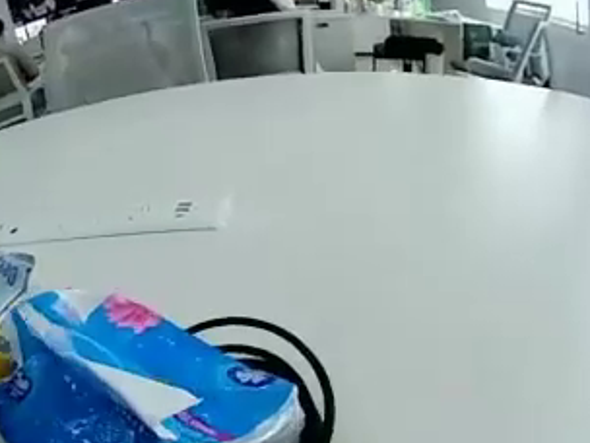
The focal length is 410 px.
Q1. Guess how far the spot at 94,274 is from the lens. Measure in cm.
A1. 30.8 cm.

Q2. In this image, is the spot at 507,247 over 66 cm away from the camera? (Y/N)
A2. N.

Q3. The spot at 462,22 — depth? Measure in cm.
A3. 250.4 cm.

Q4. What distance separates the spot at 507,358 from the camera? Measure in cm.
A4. 22.2 cm.

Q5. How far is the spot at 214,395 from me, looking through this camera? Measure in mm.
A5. 139 mm.

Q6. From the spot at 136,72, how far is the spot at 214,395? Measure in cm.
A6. 108.6 cm.

